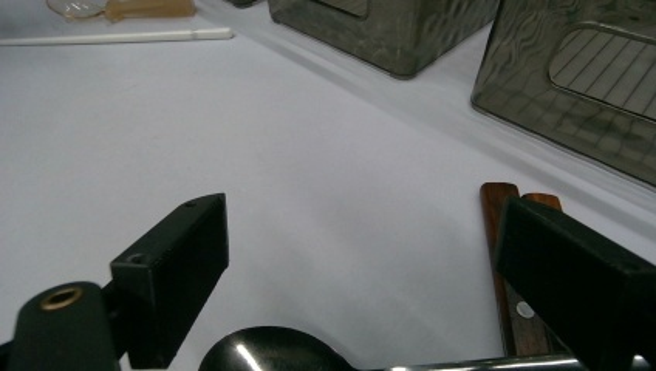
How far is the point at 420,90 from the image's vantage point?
0.703 feet

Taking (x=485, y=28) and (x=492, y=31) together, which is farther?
(x=485, y=28)

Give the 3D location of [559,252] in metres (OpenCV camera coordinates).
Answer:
(0.050, 0.015, 0.072)

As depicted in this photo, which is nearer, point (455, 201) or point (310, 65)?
point (455, 201)

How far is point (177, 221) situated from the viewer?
7.5 centimetres

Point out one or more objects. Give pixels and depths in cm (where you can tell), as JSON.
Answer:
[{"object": "metal spoon", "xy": [271, 351], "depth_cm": 11.0}, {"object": "amber-handled spoon", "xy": [146, 8]}]

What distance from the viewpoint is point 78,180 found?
0.597ft

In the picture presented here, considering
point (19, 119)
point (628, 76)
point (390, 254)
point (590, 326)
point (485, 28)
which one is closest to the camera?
point (590, 326)

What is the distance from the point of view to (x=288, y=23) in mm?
278

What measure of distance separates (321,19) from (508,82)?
140mm

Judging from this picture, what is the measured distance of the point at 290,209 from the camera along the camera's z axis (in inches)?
6.28

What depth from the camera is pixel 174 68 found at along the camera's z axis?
25.1 centimetres

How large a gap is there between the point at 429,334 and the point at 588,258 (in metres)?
0.068

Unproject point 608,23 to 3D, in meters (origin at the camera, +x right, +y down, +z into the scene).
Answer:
(0.115, -0.066, 0.136)

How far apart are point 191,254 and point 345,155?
11.9cm

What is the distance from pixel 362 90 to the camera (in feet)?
0.714

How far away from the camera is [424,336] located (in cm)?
11.9

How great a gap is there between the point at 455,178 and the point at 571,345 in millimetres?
102
